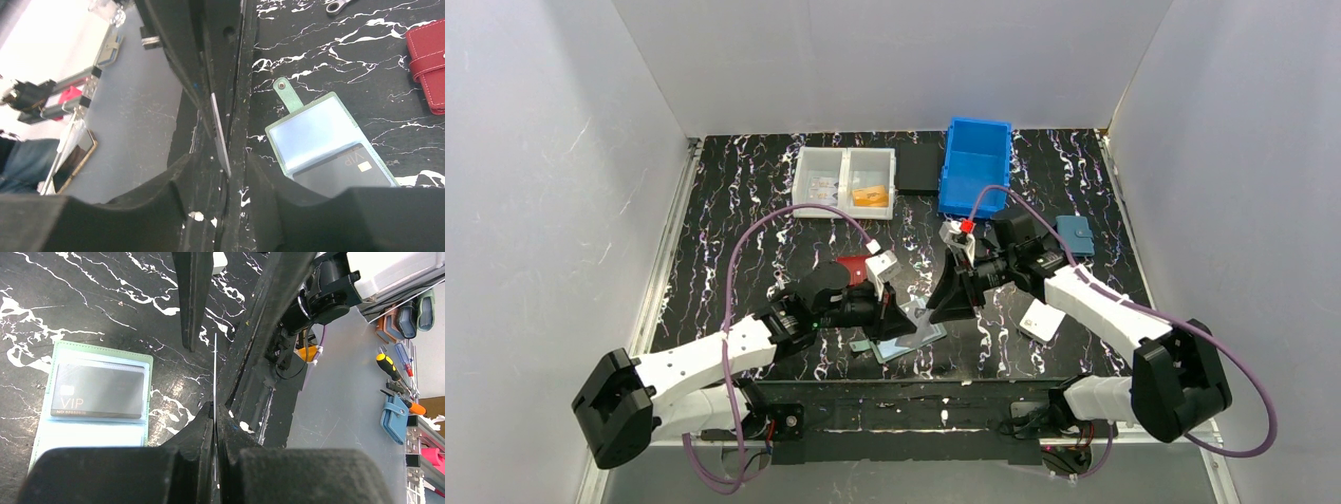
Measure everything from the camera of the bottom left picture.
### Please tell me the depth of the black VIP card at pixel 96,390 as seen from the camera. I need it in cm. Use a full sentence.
From the viewpoint of this photo, the black VIP card at pixel 96,390 is 23.9 centimeters away.

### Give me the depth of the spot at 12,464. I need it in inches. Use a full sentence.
From the viewpoint of this photo, the spot at 12,464 is 7.9 inches away.

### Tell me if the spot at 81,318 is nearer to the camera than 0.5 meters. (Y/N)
Y.

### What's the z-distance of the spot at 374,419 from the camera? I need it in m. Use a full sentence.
From the lens, the spot at 374,419 is about 0.524 meters away.

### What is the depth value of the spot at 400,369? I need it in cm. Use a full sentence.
The spot at 400,369 has a depth from the camera of 64.9 centimeters.

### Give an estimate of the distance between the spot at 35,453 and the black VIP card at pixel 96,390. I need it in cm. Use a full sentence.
distance from the spot at 35,453 to the black VIP card at pixel 96,390 is roughly 7.7 centimeters

